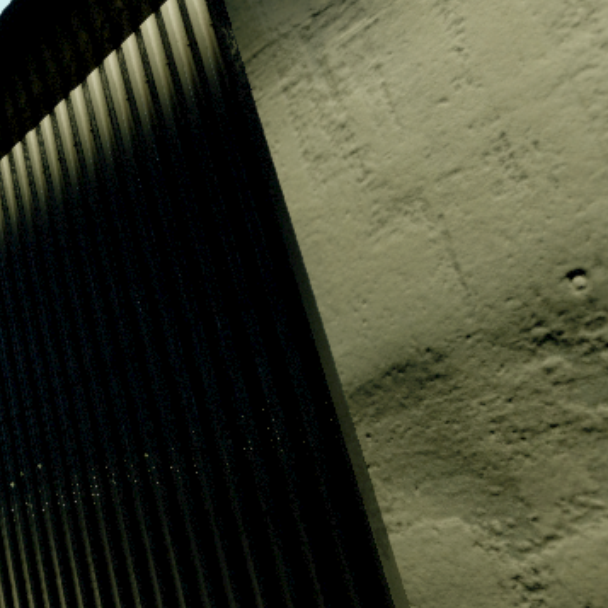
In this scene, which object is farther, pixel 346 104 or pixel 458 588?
pixel 346 104

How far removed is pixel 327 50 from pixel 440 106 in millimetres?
263

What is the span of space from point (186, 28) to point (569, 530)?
1518 mm

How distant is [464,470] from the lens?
85 centimetres

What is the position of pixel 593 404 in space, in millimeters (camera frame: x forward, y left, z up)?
(783, -406, -148)

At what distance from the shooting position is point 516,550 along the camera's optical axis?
80cm

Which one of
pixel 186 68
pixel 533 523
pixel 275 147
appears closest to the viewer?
pixel 533 523

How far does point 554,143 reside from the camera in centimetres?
87

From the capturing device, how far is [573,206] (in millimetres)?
841

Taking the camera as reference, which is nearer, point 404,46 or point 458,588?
point 458,588

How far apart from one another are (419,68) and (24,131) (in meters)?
1.48

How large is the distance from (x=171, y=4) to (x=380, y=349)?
1.24 meters

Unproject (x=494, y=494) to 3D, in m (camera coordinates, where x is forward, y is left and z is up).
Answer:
(0.82, -0.29, -0.30)

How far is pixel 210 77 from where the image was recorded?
152 cm

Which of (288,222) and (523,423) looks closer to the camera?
(523,423)

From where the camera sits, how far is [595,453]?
772mm

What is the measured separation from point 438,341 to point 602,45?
472mm

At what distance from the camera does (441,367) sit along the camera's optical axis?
2.93 feet

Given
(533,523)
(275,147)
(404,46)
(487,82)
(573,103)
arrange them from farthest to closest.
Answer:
(275,147) > (404,46) > (487,82) > (573,103) > (533,523)

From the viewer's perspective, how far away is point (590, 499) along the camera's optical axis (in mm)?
764

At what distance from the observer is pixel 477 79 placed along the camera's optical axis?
0.94m

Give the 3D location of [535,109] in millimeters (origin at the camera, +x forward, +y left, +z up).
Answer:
(889, -344, 281)
